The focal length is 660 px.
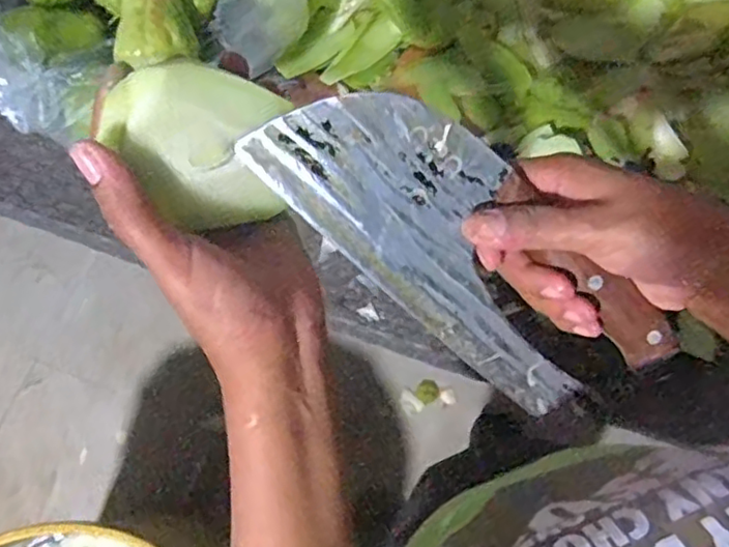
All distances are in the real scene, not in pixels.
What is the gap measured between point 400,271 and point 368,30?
448 mm

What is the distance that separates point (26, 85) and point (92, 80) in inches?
2.61

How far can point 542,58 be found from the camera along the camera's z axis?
0.685 metres

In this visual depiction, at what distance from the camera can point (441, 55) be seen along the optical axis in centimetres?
70.0

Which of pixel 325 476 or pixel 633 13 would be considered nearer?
pixel 325 476

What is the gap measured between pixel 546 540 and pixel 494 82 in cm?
54.0

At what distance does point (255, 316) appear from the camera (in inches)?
11.24

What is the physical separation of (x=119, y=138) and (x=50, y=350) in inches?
49.62

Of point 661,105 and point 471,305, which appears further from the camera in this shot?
point 661,105

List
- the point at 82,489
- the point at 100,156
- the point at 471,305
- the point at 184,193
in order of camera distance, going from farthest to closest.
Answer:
the point at 82,489
the point at 471,305
the point at 184,193
the point at 100,156

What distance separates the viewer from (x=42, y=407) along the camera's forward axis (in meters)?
1.349

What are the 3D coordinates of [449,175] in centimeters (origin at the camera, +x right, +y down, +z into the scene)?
(4.1, -4.7, 31.3)

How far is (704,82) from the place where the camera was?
66.2 centimetres

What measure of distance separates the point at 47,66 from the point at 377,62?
1.075 feet

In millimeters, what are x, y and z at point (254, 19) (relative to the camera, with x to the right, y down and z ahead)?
(-116, -267, 688)

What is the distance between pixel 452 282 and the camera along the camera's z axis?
325 mm

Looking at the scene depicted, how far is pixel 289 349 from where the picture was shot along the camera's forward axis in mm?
296

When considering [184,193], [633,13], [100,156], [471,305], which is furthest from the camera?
[633,13]

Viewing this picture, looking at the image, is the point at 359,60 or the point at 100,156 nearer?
the point at 100,156

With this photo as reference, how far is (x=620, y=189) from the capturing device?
0.974 feet

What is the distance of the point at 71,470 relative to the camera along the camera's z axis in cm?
126.6

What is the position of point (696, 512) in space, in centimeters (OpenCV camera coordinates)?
(11.9, 8.5, 23.5)

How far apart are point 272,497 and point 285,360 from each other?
6.2cm
